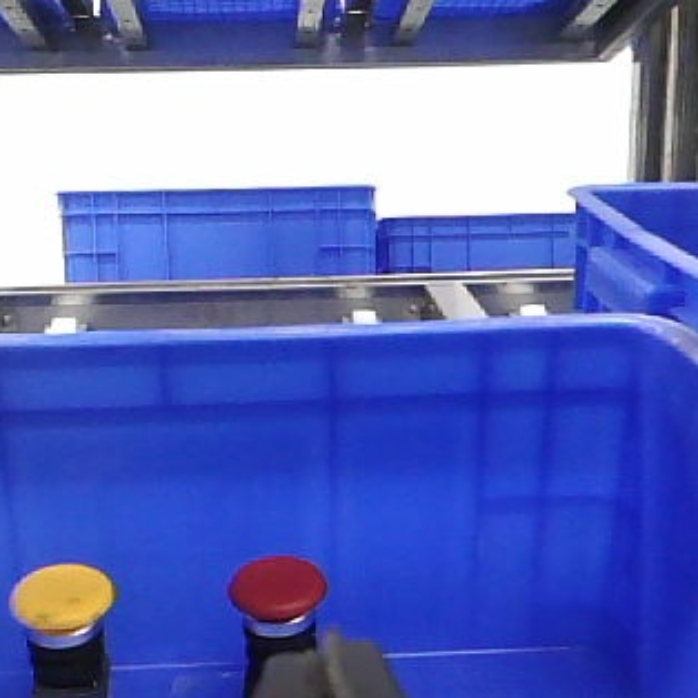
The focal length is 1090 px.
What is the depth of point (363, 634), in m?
0.502
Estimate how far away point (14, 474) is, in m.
0.461
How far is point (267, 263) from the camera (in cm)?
152.5
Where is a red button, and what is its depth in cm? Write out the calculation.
Location: (278, 590)
Edges: (230, 589), (327, 589)
Span in the image = 327 - 230 = 97 px
True span ~ 3.8 cm
Depth = focal length * true span / span in the image = 1090 * 3.8 / 97 = 42.7 cm
